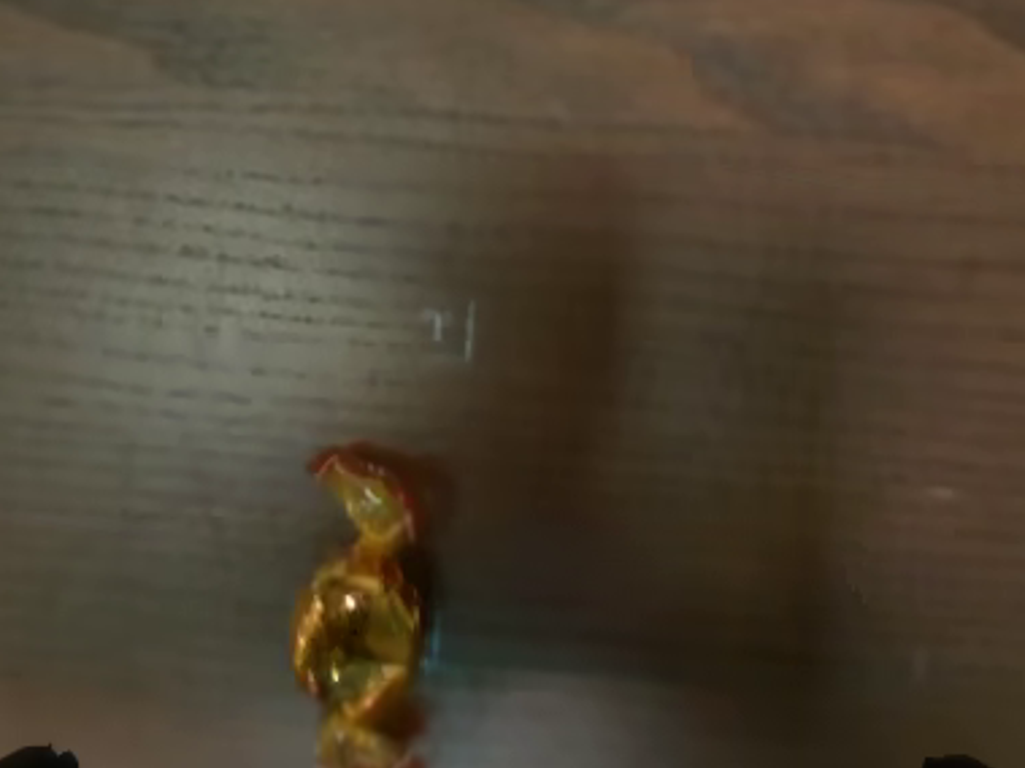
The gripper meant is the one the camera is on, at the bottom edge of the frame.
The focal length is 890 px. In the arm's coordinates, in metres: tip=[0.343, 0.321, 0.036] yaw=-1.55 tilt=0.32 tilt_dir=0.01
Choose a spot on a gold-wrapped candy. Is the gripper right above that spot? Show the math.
Gold-wrapped candy: at (358, 634)
Going straight down, the gripper lands at: (510, 623)
Error right in the picture ≈ -0.022 m
Error up in the picture ≈ 0.002 m
Picture right, in the arm's axes = (cos(yaw), sin(yaw)) = (cos(-1.55), sin(-1.55)) = (0.021, -1.000)
Picture up, in the arm's axes = (-sin(yaw), cos(yaw)) = (1.000, 0.021)
Move = error right × picture right + error up × picture up = -0.022 × (0.021, -1.000) + 0.002 × (1.000, 0.021) = (0.002, 0.022) m
New position = tip + move = (0.343, 0.321) + (0.002, 0.022) = (0.345, 0.343) m
Distance to move = √(0.002² + 0.022²) = 0.022 m
Lined up (within 0.02 m)? 0.022 ≥ 0.02, so no
